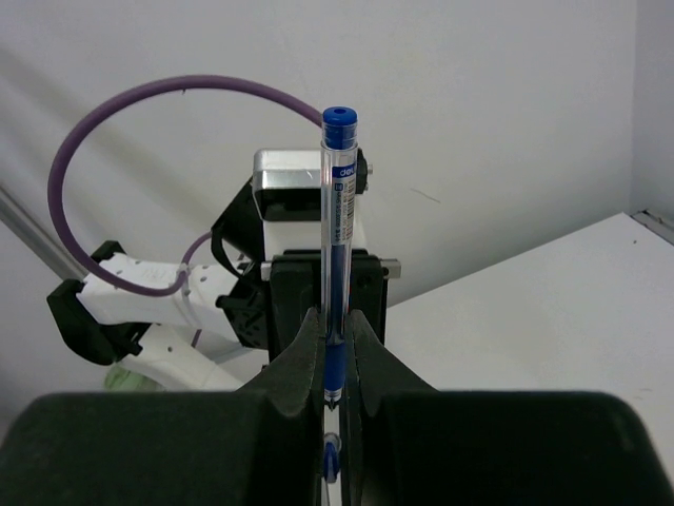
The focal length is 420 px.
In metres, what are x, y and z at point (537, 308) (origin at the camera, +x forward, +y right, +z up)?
(0.738, 0.345, -0.090)

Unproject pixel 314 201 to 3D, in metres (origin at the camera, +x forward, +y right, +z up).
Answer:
(0.215, -0.016, 0.029)

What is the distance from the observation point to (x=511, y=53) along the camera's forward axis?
2.357 feet

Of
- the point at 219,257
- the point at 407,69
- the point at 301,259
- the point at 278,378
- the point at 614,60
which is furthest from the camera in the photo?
the point at 614,60

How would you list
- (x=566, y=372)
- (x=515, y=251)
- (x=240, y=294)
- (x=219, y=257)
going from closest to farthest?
(x=219, y=257)
(x=240, y=294)
(x=566, y=372)
(x=515, y=251)

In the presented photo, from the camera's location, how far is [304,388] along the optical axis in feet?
0.266

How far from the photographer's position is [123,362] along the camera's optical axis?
1.604 ft

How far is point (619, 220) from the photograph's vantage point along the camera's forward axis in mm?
820

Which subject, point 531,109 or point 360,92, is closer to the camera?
point 360,92

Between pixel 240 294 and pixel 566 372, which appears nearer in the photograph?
pixel 240 294

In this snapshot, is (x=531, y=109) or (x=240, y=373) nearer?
(x=531, y=109)

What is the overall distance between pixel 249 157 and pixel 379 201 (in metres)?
0.270

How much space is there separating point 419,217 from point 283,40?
428mm

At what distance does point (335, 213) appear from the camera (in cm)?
11.4

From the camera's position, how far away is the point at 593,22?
71.1 centimetres

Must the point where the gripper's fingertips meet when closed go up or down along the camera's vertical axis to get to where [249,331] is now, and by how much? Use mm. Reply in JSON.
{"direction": "down", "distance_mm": 43}

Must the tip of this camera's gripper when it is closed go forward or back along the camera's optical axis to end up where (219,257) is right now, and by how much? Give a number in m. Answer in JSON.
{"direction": "forward", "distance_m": 0.175}

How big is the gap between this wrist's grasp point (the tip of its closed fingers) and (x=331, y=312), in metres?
0.011

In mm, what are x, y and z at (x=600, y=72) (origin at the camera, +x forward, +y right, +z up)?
(761, 476, 345)

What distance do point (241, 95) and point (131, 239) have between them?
359 mm

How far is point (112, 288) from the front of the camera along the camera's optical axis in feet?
1.362

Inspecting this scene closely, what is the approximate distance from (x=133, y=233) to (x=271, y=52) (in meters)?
0.427

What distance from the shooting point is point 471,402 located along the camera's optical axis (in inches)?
1.35

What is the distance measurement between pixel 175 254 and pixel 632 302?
0.835m

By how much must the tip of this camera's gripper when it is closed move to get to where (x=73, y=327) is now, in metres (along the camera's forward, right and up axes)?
(0.293, -0.290, -0.053)

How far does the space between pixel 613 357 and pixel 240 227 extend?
60.4 cm

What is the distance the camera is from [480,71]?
2.388ft
